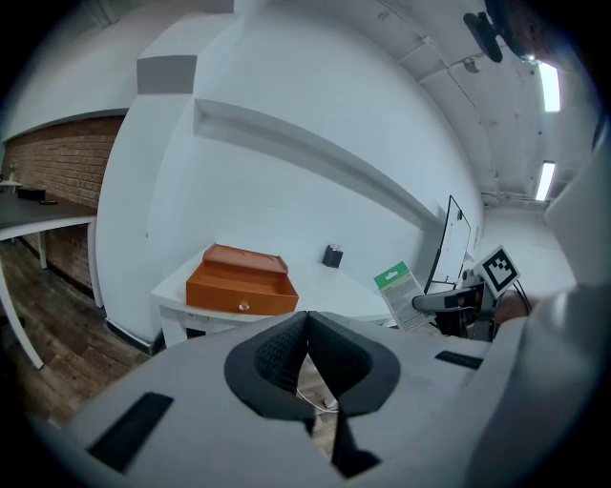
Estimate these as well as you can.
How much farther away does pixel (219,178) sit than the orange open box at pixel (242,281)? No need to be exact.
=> 11 inches
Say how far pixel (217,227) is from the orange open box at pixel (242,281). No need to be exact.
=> 18 inches
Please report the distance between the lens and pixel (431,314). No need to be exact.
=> 7 inches
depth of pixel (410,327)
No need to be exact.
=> 8 inches
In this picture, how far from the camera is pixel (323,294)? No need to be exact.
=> 16 inches
